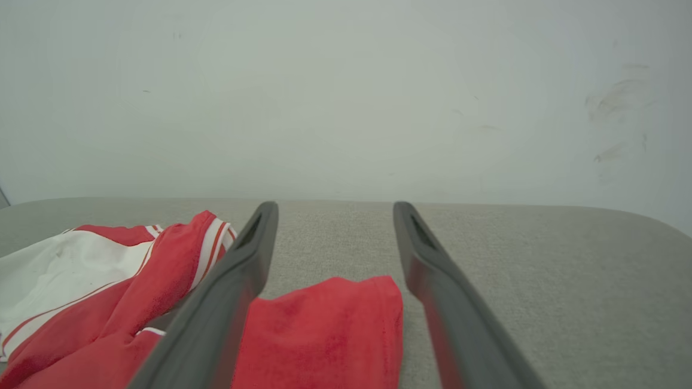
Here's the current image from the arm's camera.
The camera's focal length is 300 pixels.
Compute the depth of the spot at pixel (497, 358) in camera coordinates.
5.8 centimetres
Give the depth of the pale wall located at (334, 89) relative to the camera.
51.9 centimetres
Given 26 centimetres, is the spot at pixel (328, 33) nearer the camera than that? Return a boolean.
false
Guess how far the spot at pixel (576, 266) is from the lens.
28.7 centimetres
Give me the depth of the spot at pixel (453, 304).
7.0 centimetres
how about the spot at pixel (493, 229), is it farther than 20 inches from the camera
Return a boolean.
false
